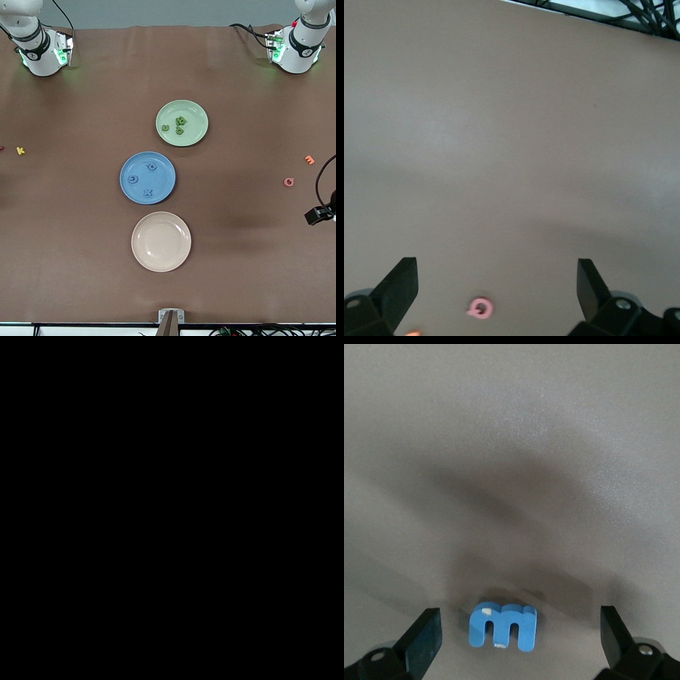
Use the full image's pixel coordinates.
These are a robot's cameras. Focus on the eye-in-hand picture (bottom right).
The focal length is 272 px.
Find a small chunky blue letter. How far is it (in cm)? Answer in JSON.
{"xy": [503, 626], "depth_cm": 14.5}
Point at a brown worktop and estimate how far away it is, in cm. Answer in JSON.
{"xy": [593, 449], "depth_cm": 13.5}
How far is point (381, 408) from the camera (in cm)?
13.4
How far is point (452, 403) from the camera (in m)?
0.13
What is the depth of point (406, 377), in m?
0.13
